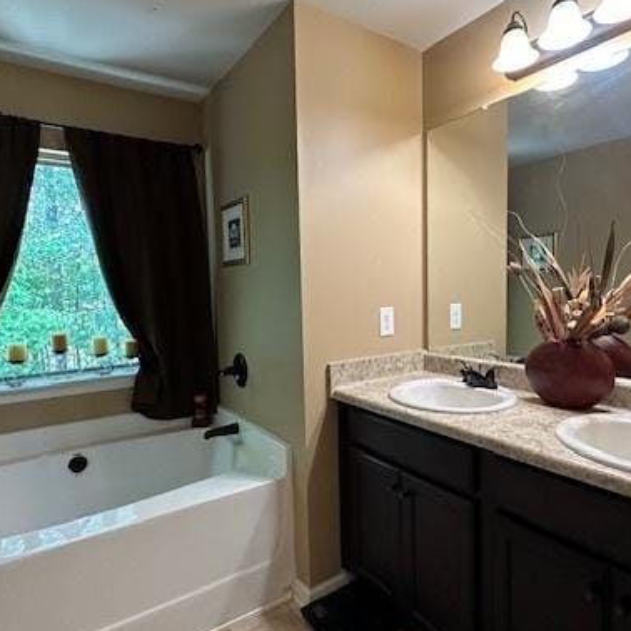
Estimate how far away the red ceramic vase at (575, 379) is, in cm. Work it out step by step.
Edges: (525, 375), (615, 375)
True size ≈ 28.9 cm
Size in the image = 615 − 525 = 90 px
Focal length ≈ 440 px
Depth = focal length × true size / size in the image = 440 × 28.9 / 90 = 141.3 cm
